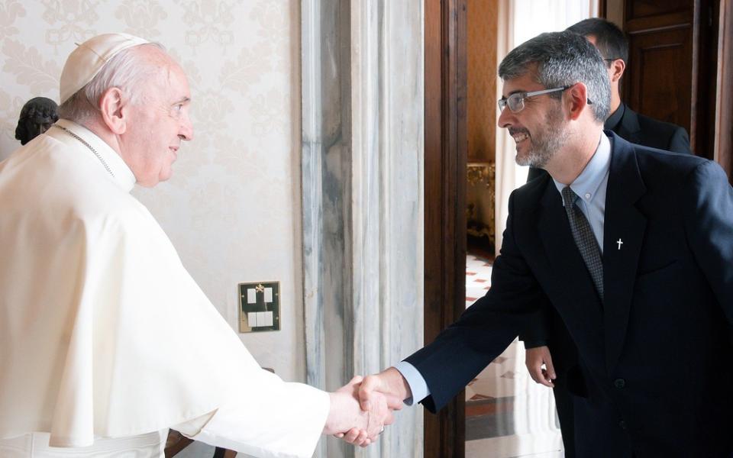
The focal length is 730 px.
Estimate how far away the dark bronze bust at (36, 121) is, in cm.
216.2
